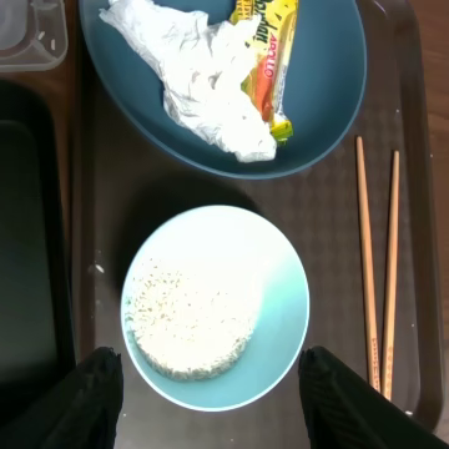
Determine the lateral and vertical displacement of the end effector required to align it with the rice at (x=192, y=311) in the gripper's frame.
0.4 in to the left and 3.7 in down
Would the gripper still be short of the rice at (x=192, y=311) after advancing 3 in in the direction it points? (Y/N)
Y
